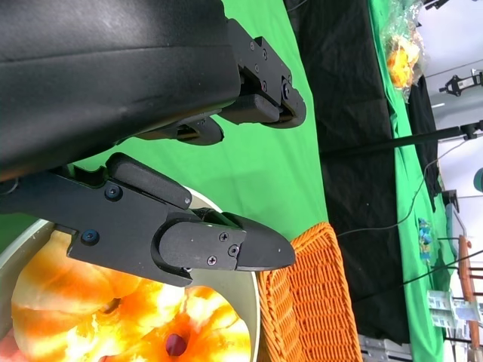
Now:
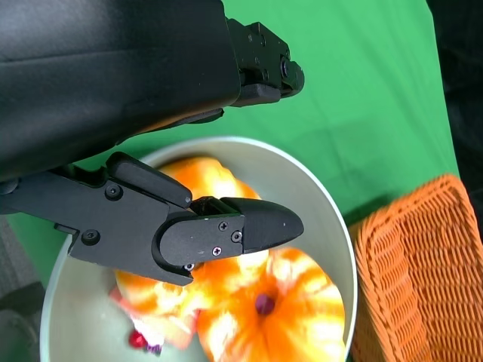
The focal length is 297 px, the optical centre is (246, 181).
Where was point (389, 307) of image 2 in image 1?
[277, 339]
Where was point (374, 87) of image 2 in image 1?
[271, 145]
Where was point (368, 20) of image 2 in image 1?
hidden
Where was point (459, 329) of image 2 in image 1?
[329, 353]
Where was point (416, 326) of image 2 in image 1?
[297, 355]
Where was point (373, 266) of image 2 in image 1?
[271, 300]
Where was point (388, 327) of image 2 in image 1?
[281, 355]
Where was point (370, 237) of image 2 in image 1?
[269, 275]
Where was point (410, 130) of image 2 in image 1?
[295, 183]
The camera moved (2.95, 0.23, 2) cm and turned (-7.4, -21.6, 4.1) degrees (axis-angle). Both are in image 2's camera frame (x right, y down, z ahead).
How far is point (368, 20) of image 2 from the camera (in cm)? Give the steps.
Same point in image 1: hidden, so can't triangulate
Depth by eye: about 39.5 cm
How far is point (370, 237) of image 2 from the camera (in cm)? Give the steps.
Same point in image 1: (269, 275)
Lens distortion: small
With the camera's turn undone = (269, 275) rotated by (7.4, 21.6, -4.1) degrees = (394, 236)
Shift in x = 394 - 370 = 24 px
Pixels from centre = 394 - 246 = 148 px
Depth = (focal length * move right - pixels from centre * move ahead) / shift = (297 * 2.95 - 148 * 2) / 24 = (876.15 - 296) / 24 = 580.15 / 24 = 24.2 cm
